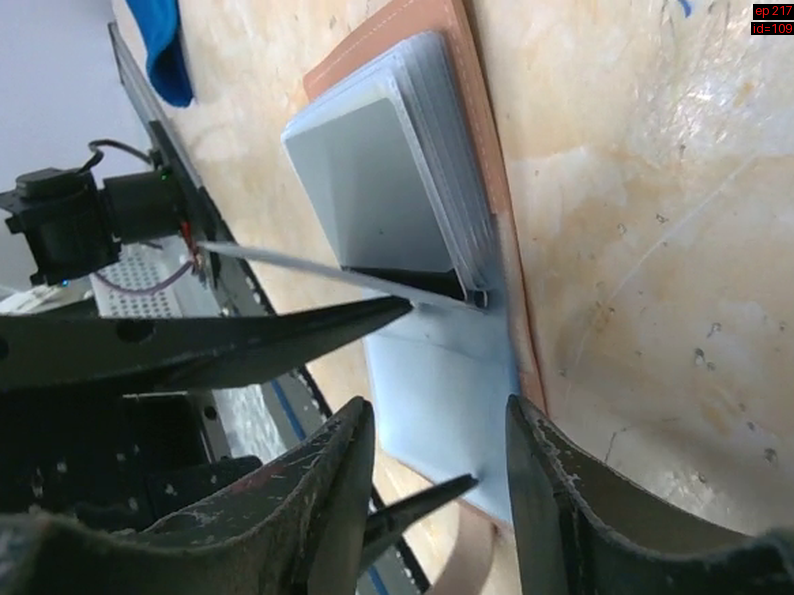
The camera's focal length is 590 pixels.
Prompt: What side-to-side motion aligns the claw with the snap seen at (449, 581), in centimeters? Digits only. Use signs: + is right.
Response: 0.2

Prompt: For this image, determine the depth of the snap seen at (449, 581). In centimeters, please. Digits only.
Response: 21.4

